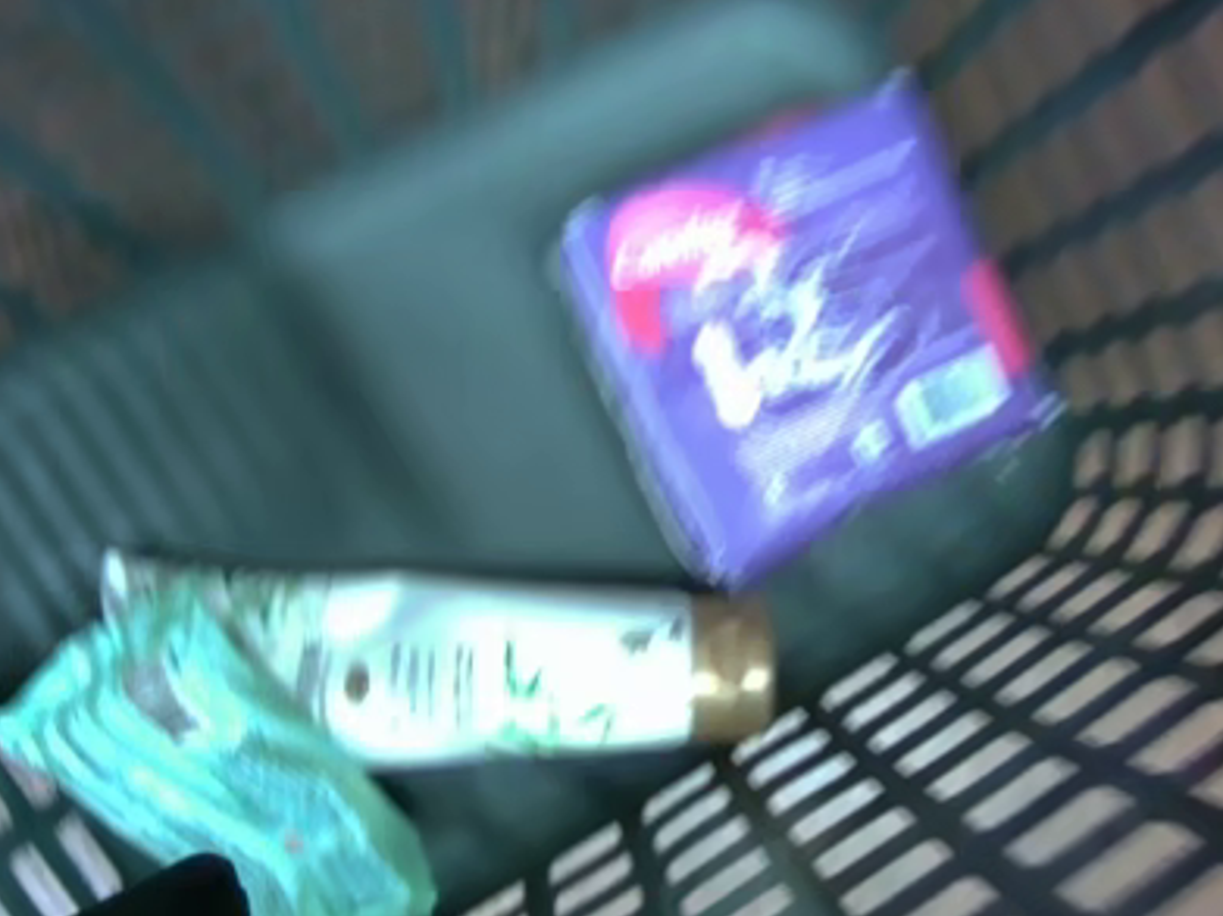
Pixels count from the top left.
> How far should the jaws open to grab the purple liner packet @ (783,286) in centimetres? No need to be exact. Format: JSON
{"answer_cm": 12}
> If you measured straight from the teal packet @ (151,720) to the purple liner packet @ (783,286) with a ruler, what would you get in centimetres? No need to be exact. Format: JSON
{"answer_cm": 22}
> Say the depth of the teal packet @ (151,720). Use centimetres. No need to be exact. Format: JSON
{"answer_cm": 29}
